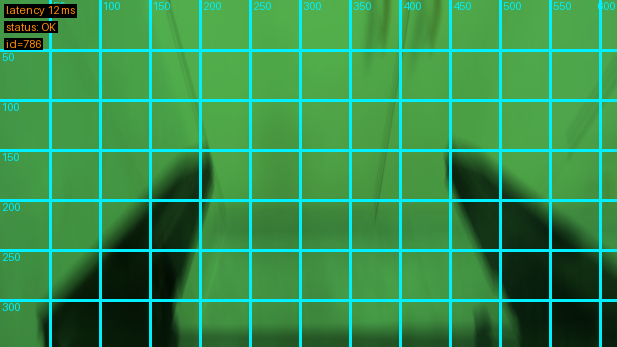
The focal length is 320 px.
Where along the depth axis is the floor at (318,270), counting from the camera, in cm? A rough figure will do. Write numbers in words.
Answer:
Seventy-seven centimetres.
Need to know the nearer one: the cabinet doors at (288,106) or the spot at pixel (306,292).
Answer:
The cabinet doors at (288,106).
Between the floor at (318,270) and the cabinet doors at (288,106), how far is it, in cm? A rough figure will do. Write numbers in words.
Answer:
Forty-two centimetres.
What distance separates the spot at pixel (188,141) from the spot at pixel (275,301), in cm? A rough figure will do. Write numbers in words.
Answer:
Forty-one centimetres.
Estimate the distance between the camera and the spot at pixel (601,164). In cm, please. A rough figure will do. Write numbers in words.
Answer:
Sixty-eight centimetres.
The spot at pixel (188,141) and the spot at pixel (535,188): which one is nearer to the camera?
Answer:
The spot at pixel (188,141).
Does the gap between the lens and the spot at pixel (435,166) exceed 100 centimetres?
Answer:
No.
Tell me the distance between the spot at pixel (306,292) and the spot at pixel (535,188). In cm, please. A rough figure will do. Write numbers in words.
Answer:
Sixty centimetres.
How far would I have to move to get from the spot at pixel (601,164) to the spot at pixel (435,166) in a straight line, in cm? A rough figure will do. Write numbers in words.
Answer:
Thirty-eight centimetres.
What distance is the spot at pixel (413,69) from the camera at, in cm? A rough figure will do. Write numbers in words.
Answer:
Fifty-three centimetres.
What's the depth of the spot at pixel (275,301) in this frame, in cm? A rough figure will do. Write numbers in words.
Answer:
Seventy-two centimetres.
